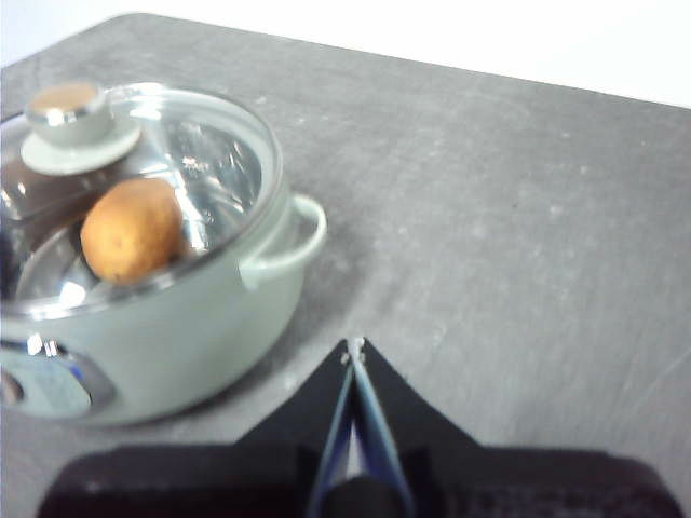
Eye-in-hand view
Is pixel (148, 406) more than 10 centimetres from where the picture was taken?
Yes.

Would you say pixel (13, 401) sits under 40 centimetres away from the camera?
Yes.

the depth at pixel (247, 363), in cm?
33.7

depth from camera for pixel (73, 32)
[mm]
877

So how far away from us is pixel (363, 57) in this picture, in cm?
75.6

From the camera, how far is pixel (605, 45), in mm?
619

